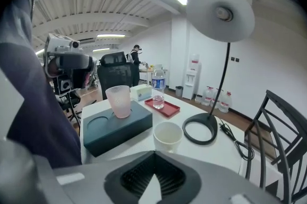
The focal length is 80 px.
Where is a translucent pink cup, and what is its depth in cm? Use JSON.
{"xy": [119, 102], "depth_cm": 23.5}
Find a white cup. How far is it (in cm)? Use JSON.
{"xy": [168, 136], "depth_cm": 25.3}
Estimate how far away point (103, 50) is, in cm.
388.3
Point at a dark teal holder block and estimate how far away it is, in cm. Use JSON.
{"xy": [130, 123], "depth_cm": 25.0}
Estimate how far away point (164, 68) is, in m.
2.960
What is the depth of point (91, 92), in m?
3.129
